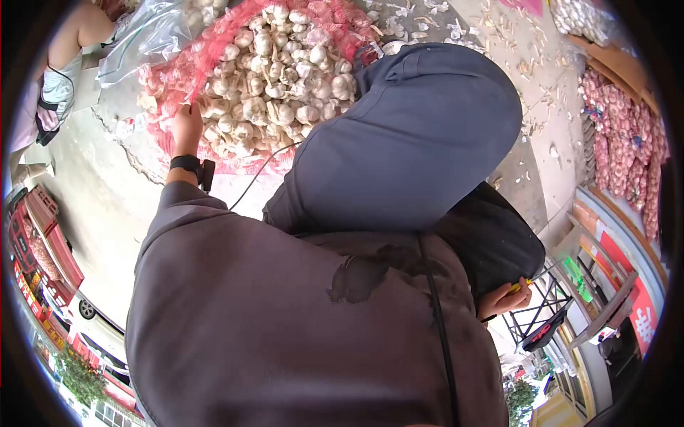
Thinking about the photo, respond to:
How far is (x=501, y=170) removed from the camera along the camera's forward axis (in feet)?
2.46

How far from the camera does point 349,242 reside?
251 mm

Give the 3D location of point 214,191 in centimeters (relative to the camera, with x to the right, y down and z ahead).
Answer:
(-45.6, -7.5, 68.9)

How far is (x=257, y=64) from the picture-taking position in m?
0.41

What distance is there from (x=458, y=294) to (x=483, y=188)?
45.7 cm

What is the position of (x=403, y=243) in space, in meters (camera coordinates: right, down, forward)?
(0.073, 0.037, 0.252)

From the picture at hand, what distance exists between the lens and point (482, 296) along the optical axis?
352 mm

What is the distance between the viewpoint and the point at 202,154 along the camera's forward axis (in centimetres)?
47.7

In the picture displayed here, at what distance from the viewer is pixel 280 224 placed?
0.32 meters

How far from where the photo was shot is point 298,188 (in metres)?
0.29

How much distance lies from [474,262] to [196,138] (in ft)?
1.90

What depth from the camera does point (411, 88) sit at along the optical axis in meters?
0.19

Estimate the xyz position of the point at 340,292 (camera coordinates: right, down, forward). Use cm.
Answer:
(-0.1, 5.6, 14.4)

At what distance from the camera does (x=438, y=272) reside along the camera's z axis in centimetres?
23.3
